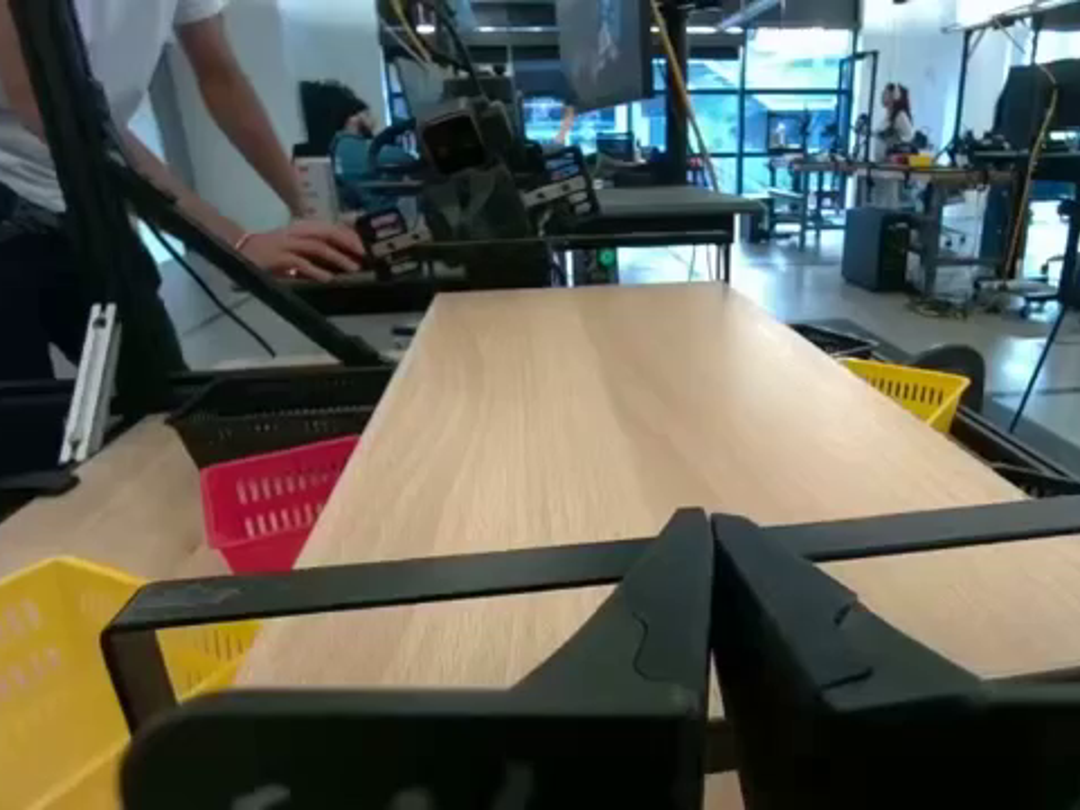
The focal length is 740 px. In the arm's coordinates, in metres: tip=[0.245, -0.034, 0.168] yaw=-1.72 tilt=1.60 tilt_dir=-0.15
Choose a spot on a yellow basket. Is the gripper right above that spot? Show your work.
Yellow basket: pixel (28, 723)
Spot straight below the gripper: (707, 754)
Offset right in the picture ≈ -0.288 m
Offset up in the picture ≈ 0.165 m
Picture right, in the arm's axes = (cos(yaw), sin(yaw)) = (cos(-1.72), sin(-1.72)) = (-0.149, -0.989)
Picture up, in the arm's axes = (-sin(yaw), cos(yaw)) = (0.989, -0.149)
Move = offset right * picture right + offset up * picture up = -0.288 * (-0.149, -0.989) + 0.165 * (0.989, -0.149) = (0.206, 0.260) m
New position = tip + move = (0.245, -0.034) + (0.206, 0.260) = (0.451, 0.226) m
Distance to move = sqrt(0.206^2 + 0.260^2) = 0.332 m
Lined up (within 0.02 m)? 0.332 >= 0.02, so no
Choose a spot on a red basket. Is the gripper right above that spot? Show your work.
Red basket: pixel (268, 491)
Spot straight below the gripper: (707, 754)
Offset right in the picture ≈ -0.254 m
Offset up in the picture ≈ 0.330 m
Picture right, in the arm's axes = (cos(yaw), sin(yaw)) = (cos(-1.72), sin(-1.72)) = (-0.149, -0.989)
Picture up, in the arm's axes = (-sin(yaw), cos(yaw)) = (0.989, -0.149)
Move = offset right * picture right + offset up * picture up = -0.254 * (-0.149, -0.989) + 0.330 * (0.989, -0.149) = (0.364, 0.202) m
New position = tip + move = (0.245, -0.034) + (0.364, 0.202) = (0.609, 0.168) m
Distance to move = sqrt(0.364^2 + 0.202^2) = 0.416 m
Lined up (within 0.02 m)? 0.416 >= 0.02, so no
